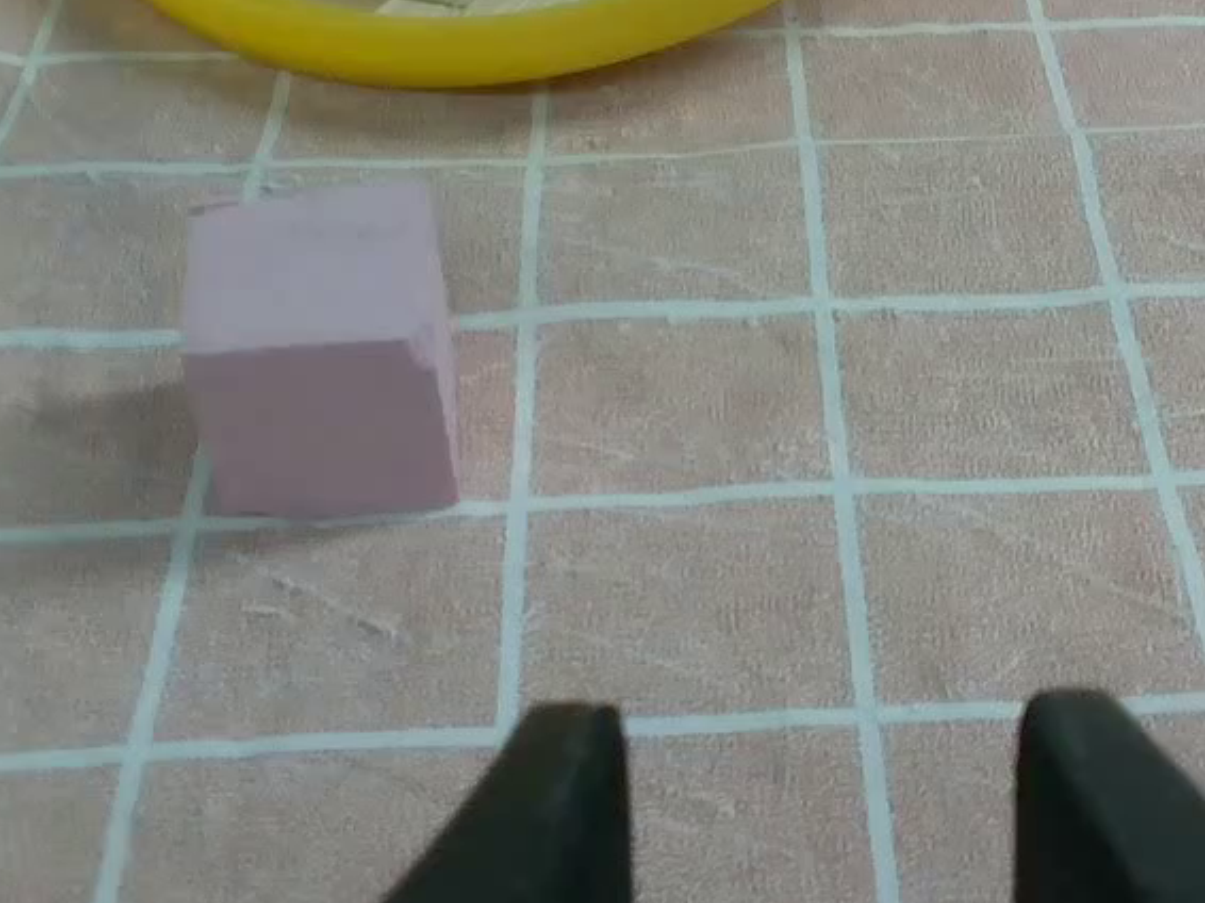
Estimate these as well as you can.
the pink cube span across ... 3.7 cm
